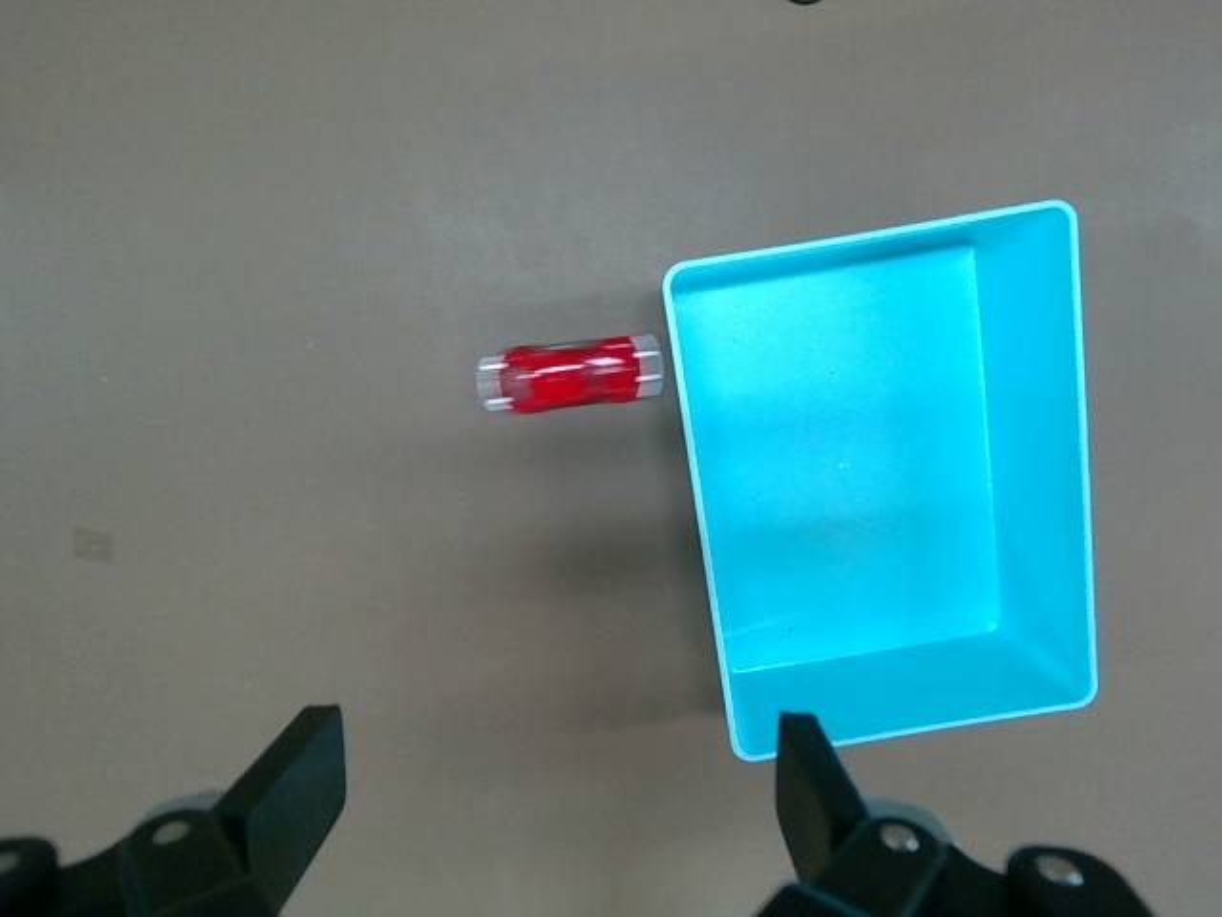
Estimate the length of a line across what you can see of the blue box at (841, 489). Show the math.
True span ≈ 25.2 cm
Edge pixels: (698, 511), (1085, 453)
Span in pixels = √((1085 − 698)² + (511 − 453)²) = 391 px
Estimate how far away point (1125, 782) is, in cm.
59.9
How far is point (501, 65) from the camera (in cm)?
49.6
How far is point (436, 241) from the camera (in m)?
0.516
